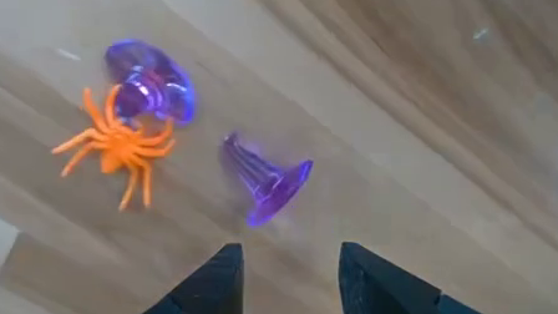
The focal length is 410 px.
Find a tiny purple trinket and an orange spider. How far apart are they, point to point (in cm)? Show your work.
Tiny purple trinket: at (156, 91), depth ≈ 10.1 cm
Orange spider: at (122, 142), depth ≈ 11.0 cm
Offset in the image plane ≈ 1.6 cm
Depth offset = 11.0 - 10.1 = 0.9 cm
Distance = √(offset in the image plane² + depth offset²) = √(1.6² + 0.9²) = 1.8 cm
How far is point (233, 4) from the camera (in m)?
0.089
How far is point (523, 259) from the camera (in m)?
0.119
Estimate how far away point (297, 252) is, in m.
0.125
